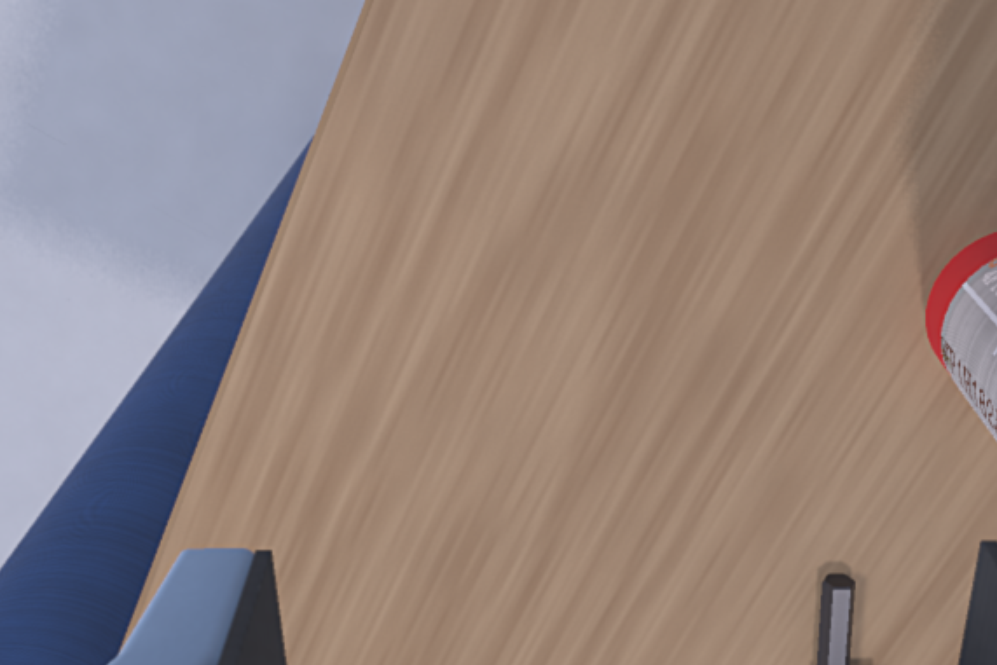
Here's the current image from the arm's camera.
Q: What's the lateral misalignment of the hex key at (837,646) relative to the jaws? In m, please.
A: Right by 0.079 m
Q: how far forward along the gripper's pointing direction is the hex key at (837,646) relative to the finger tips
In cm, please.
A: Roughly 17.5 cm
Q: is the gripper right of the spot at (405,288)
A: Yes
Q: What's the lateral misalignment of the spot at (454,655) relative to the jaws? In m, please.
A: Left by 0.031 m
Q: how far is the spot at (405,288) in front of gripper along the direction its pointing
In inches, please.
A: Roughly 7.5 in
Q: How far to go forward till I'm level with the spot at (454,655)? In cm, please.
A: Roughly 18.5 cm
